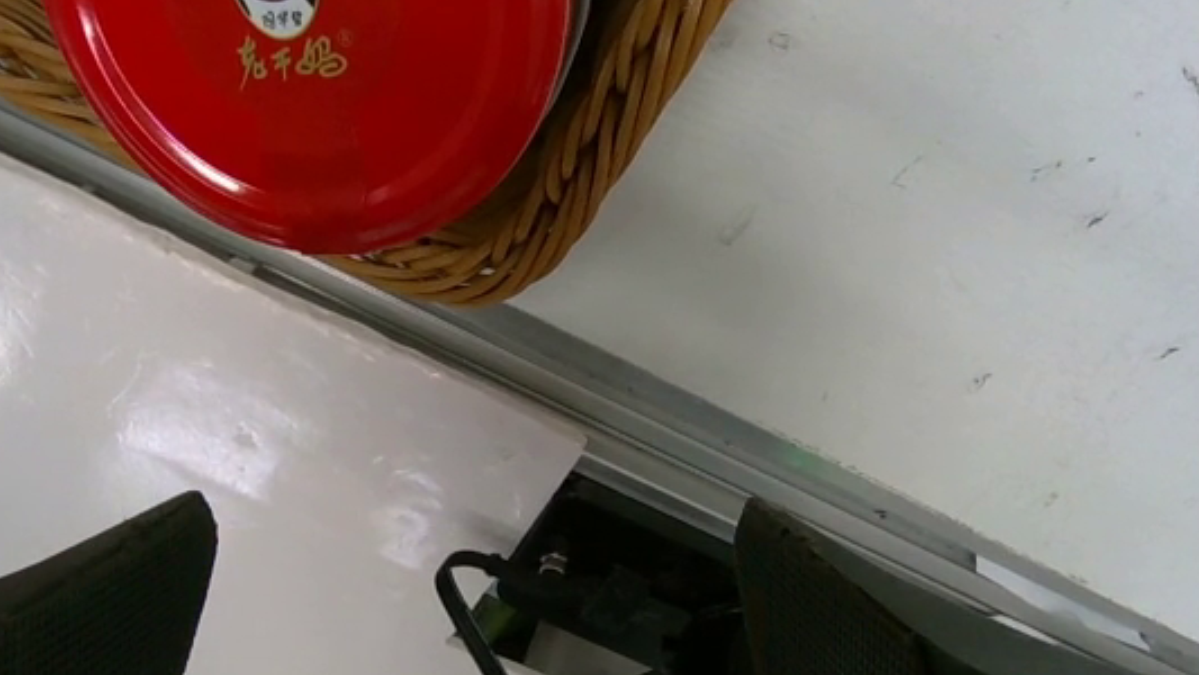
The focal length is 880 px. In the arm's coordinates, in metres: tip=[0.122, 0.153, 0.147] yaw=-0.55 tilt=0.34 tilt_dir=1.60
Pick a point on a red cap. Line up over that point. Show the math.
Red cap: at (320, 43)
Going straight down, the gripper lands at: (578, 209)
Error right in the picture ≈ -0.016 m
Error up in the picture ≈ 0.076 m
Picture right, in the arm's axes = (cos(yaw), sin(yaw)) = (cos(-0.55), sin(-0.55)) = (0.853, -0.523)
Picture up, in the arm's axes = (-sin(yaw), cos(yaw)) = (0.523, 0.853)
Move = error right × picture right + error up × picture up = -0.016 × (0.853, -0.523) + 0.076 × (0.523, 0.853) = (0.026, 0.073) m
Goal = tip + move = (0.122, 0.153) + (0.026, 0.073) = (0.148, 0.226) m
Distance to move = √(0.026² + 0.073²) = 0.077 m
Lined up to begin with (within 0.02 m)? 0.077 ≥ 0.02, so no
